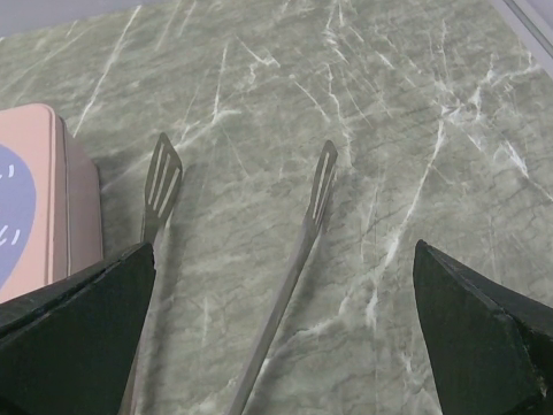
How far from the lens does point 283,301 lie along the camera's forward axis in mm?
262

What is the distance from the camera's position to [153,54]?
0.424 meters

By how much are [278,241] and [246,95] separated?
5.63 inches

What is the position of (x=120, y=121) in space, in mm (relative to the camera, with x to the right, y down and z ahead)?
(-128, -71, 376)

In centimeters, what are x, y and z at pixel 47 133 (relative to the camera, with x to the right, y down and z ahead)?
(-14.2, -4.6, 28.5)

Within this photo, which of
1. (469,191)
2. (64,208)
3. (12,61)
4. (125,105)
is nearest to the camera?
(64,208)

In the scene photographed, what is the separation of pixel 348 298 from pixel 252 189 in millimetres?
103

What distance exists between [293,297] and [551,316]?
18.5 centimetres

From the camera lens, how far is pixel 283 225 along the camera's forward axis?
29.1 cm

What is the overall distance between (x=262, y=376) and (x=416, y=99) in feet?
0.745

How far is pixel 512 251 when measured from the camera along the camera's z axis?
256 mm

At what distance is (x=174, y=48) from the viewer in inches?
16.68

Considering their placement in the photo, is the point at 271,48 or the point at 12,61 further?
the point at 12,61

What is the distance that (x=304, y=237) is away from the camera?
284 millimetres

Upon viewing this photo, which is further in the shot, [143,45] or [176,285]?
[143,45]

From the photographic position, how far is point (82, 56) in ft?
1.441

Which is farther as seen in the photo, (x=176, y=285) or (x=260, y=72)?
(x=260, y=72)

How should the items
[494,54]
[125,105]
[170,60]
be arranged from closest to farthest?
[494,54] → [125,105] → [170,60]

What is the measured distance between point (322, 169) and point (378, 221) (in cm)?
5.7

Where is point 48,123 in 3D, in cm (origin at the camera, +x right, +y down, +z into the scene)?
(-14.4, -5.3, 29.0)

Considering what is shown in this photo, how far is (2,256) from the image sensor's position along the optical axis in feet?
0.779

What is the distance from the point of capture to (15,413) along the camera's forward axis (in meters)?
0.081

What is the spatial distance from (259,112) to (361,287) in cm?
16.8
